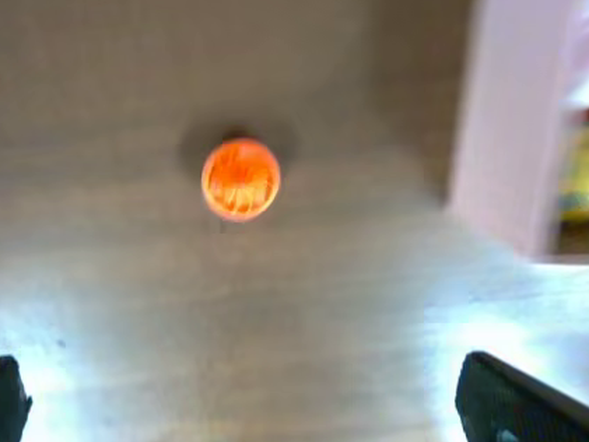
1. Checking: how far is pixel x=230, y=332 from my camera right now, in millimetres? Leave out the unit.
353
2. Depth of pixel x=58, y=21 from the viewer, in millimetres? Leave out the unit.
264
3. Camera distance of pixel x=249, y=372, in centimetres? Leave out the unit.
36.8
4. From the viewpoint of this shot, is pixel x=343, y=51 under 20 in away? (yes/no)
Yes.
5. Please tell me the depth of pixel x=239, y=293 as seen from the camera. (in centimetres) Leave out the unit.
34.2
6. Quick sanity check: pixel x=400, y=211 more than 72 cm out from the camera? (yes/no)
No.
